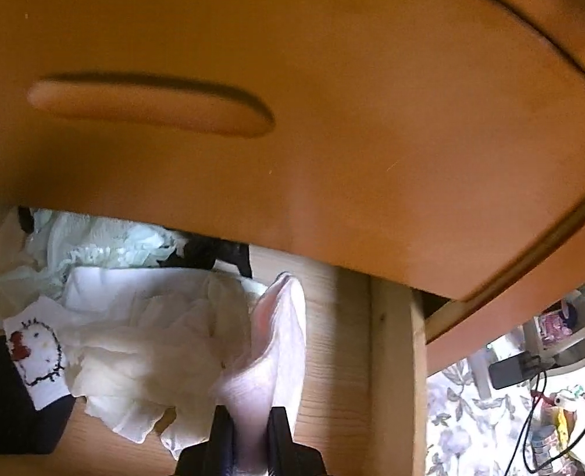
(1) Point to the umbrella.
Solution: not found
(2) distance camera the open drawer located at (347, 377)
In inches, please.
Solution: 10.1 inches
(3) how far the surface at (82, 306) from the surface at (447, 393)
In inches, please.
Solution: 19.4 inches
